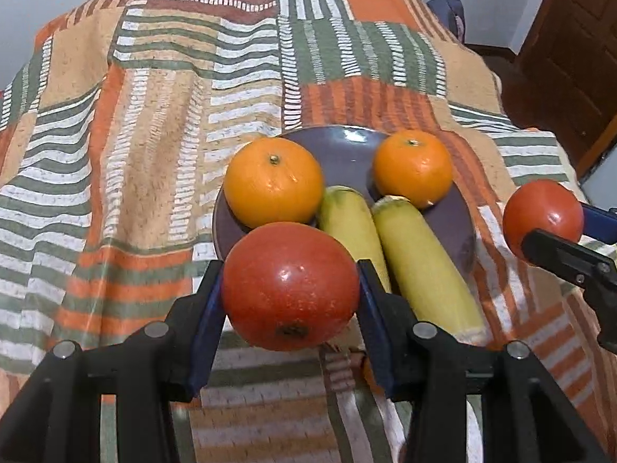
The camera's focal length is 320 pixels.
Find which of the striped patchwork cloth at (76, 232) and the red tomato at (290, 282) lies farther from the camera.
The striped patchwork cloth, it's more distant.

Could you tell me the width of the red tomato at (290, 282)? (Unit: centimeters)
About 4.3 cm.

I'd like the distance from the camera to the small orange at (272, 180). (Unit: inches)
Estimated at 7.8 in.

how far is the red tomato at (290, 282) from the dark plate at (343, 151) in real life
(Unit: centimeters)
I get 19.9 cm.

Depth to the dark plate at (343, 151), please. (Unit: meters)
0.275 m from the camera.

